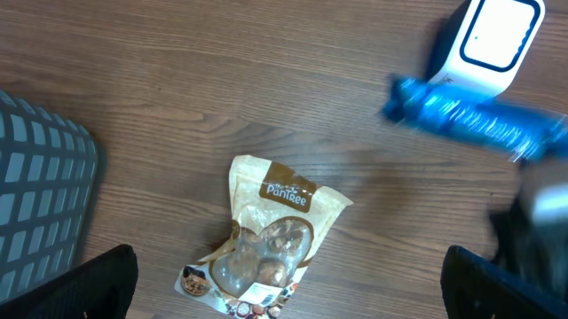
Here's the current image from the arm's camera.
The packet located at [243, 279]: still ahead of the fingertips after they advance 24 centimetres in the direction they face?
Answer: Nope
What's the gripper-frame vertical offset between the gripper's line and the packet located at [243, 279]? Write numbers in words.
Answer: Twenty centimetres down
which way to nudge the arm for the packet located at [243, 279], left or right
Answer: Left
